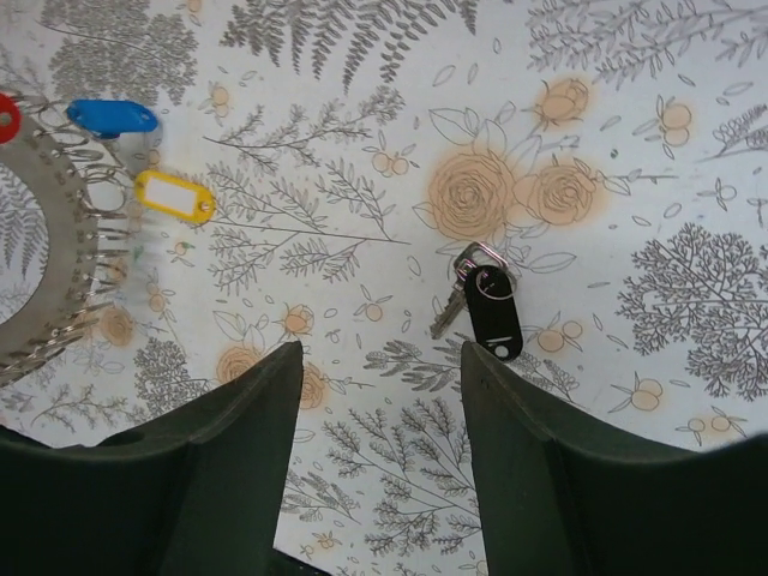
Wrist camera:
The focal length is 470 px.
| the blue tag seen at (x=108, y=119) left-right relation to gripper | left |
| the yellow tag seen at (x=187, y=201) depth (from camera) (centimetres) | 27.5 |
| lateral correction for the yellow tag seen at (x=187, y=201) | left |
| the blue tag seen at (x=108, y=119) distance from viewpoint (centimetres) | 24.5 |
